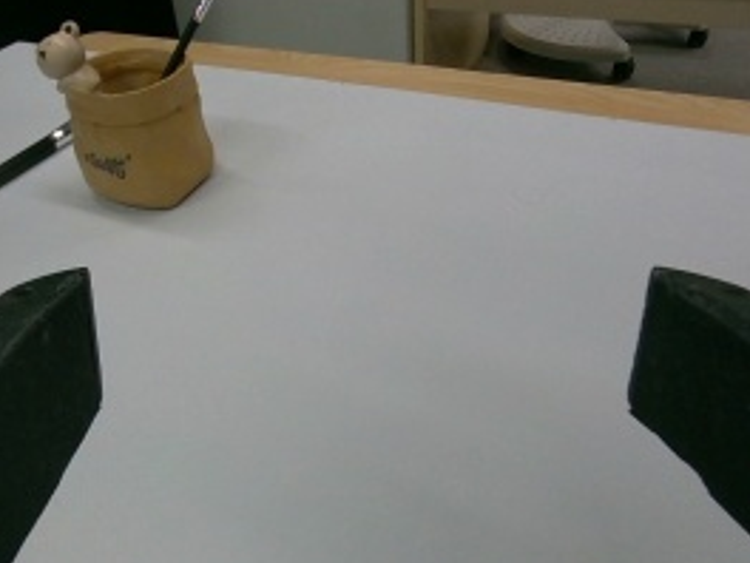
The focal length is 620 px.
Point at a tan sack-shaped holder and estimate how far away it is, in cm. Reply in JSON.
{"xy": [137, 129], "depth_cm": 34.3}
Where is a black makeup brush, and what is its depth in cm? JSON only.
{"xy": [15, 166], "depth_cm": 43.1}
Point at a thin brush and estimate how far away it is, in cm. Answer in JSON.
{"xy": [197, 15], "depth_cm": 35.9}
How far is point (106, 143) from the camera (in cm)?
35.1
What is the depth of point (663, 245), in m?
0.301
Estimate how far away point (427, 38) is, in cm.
157.1
